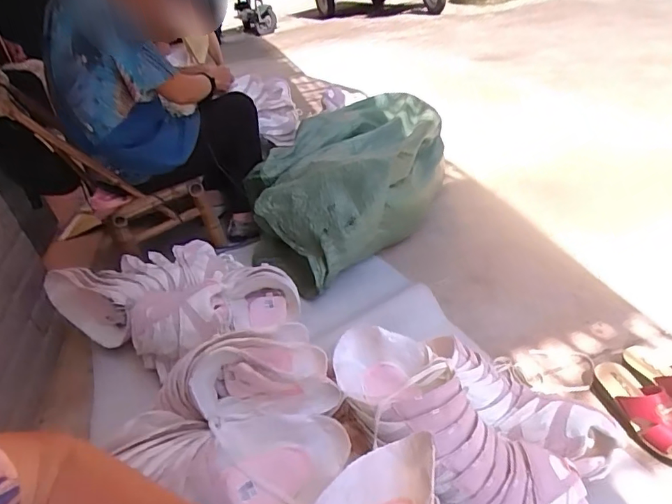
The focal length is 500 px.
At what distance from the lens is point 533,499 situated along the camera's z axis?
0.651m

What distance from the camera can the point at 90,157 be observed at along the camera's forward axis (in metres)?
1.312

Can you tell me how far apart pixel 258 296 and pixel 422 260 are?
1.569ft

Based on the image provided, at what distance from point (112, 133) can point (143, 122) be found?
0.078 m

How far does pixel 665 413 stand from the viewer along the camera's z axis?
79.0cm

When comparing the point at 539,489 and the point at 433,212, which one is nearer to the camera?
the point at 539,489

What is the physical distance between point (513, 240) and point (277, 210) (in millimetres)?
638

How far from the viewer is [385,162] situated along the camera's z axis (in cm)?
122.7

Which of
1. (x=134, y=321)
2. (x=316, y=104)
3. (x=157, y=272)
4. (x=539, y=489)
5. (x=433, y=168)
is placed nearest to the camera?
(x=539, y=489)

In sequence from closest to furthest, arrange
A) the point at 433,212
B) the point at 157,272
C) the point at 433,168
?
1. the point at 157,272
2. the point at 433,168
3. the point at 433,212

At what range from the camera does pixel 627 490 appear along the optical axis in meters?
0.768

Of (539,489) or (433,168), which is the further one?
(433,168)

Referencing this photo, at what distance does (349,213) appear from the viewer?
1199mm

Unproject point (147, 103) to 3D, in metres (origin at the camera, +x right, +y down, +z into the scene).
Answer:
(-0.478, -0.378, 1.295)

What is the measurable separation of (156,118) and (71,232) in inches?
30.62

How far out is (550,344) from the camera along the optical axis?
104.2 cm

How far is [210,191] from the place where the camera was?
170.5 cm

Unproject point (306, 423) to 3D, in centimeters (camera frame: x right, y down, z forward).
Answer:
(-4.3, 24.7, 72.3)

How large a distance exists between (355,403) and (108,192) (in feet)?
3.302

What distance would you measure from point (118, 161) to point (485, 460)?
1133mm

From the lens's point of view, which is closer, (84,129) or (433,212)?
(84,129)

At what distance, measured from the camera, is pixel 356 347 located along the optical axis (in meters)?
0.814

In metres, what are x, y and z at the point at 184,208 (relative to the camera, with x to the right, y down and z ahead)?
(-0.445, -0.129, 1.491)
